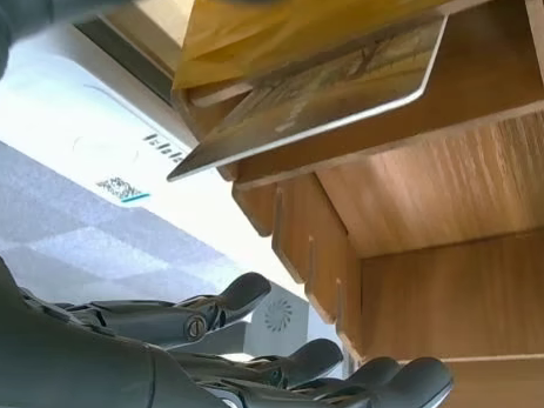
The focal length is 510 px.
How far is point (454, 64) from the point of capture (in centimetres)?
14.7

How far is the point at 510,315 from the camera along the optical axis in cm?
19.6

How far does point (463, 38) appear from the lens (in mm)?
150

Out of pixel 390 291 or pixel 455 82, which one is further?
pixel 390 291

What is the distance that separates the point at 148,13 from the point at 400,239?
0.150 meters

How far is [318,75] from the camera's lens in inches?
4.90

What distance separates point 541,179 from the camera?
0.192 meters

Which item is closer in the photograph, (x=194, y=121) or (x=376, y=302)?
(x=194, y=121)

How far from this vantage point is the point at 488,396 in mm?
210

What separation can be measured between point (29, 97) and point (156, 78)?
54 mm

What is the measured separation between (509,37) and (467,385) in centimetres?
15.2

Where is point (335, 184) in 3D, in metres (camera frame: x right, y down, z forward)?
(0.029, -0.009, 0.227)

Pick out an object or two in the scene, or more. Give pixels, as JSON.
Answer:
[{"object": "card", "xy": [313, 95]}]

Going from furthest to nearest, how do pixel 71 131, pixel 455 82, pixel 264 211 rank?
1. pixel 71 131
2. pixel 264 211
3. pixel 455 82

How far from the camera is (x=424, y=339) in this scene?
21.2cm

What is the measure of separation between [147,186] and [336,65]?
0.188m

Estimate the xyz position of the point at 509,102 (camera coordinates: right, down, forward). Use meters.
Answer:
(0.062, -0.027, 0.129)

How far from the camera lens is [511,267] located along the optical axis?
0.206 metres
